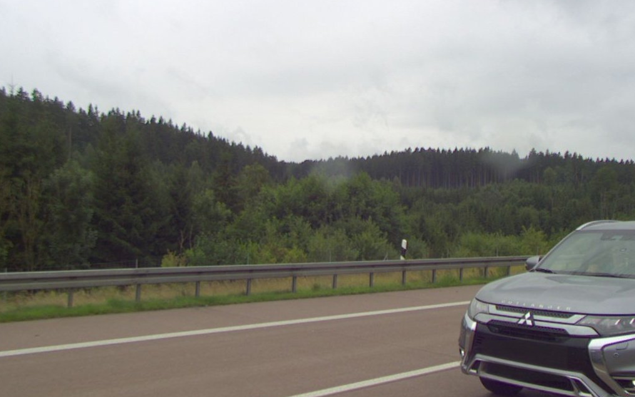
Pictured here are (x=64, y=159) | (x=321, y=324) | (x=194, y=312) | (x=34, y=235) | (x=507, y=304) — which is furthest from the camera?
(x=64, y=159)

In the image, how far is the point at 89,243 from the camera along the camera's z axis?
4211cm

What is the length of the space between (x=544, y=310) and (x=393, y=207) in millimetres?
38987

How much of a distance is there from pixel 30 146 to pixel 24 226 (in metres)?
5.62

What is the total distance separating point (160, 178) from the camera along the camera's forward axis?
172 feet

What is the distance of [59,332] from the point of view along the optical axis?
8961 millimetres

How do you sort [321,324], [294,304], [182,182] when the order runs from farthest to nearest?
[182,182] > [294,304] > [321,324]

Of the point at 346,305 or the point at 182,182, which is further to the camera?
the point at 182,182

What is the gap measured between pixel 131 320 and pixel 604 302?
750 cm

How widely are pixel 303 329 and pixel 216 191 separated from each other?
51.2 meters

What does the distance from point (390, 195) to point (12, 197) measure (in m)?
26.5

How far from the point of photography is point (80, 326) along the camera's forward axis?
9383mm

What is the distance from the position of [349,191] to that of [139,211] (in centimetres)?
1834

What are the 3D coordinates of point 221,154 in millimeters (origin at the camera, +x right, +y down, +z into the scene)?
(-9190, -4003, 59688)

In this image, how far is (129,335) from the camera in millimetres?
8659

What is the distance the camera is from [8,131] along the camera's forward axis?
43046mm

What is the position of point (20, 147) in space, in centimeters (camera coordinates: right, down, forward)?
(-2120, -346, 4474)

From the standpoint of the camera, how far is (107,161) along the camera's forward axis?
51.0m

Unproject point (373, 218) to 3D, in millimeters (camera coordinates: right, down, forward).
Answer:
(3508, 1213, 38869)

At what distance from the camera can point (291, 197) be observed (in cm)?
4064

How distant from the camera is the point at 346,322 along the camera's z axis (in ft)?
33.2

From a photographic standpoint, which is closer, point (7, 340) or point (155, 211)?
point (7, 340)

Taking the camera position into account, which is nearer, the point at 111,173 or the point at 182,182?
the point at 111,173
